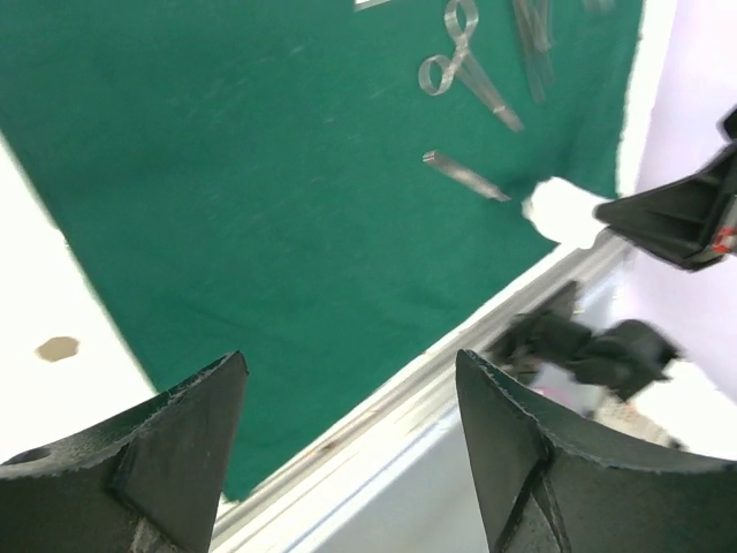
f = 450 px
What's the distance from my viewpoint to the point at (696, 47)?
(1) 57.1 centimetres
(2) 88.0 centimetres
(1)
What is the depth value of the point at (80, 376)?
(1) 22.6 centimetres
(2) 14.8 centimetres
(1)
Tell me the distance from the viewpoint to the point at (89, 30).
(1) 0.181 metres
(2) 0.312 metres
(1)
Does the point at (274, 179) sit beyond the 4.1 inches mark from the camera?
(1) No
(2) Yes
(2)
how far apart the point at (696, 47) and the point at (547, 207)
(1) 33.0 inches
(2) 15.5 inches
(2)
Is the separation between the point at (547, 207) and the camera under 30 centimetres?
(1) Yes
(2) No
(2)
